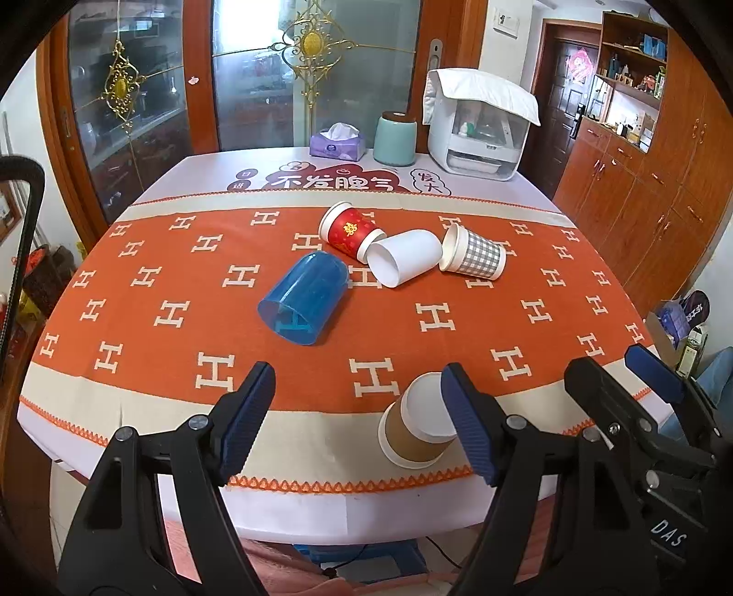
* **distance camera to the spot at (338,313) (cm):** 35
* **depth excess of the spot at (285,59) over the spot at (215,206) (cm):** 9
* **farther-by the spot at (221,269) vs the spot at (193,340) (cm):** 9
* **the spot at (383,436) observed depth (cm):** 24
* **camera range to the spot at (353,433) (cm):** 25
